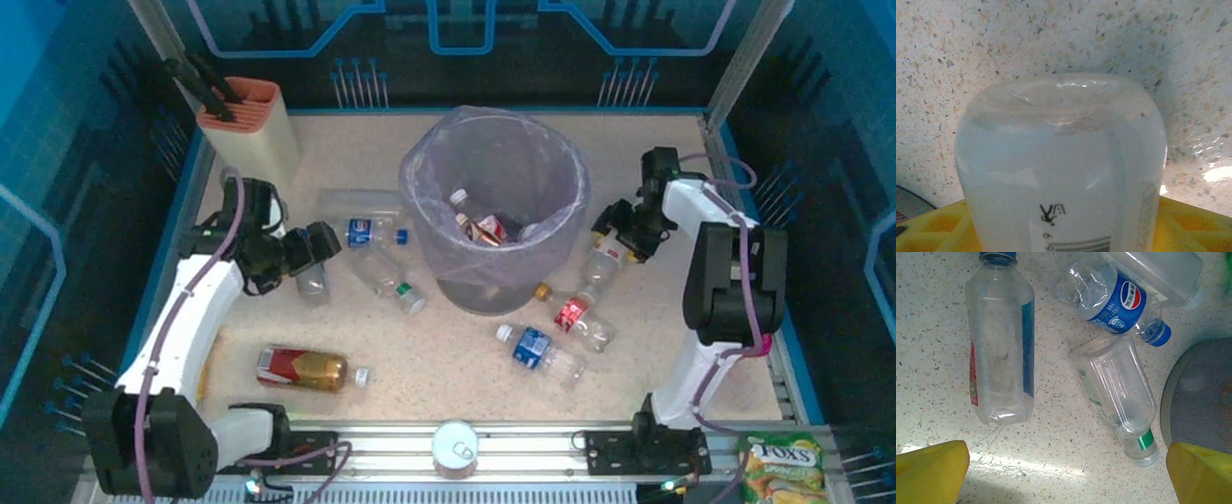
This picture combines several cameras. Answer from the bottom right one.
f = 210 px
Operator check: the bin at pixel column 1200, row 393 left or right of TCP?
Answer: right
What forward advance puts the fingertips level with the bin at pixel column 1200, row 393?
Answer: around 152 mm
